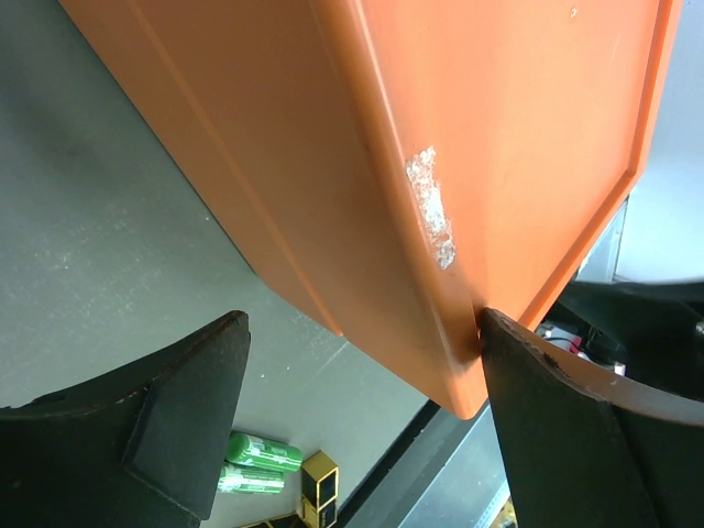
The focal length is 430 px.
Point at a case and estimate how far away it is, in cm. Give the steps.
Position in the image: (319, 484)
Opposite edges: (300, 489), (338, 489)
Size in pixels = 338 − 300 = 38 px
Physical size ≈ 3.2 cm
Distance from the camera = focal length × physical size ÷ size in pixels = 430 × 3.2 ÷ 38 = 36.2 cm
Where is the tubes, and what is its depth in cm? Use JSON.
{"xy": [257, 462], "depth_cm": 29.1}
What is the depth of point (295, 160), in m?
0.103
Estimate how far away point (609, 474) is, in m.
0.068
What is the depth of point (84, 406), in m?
0.069
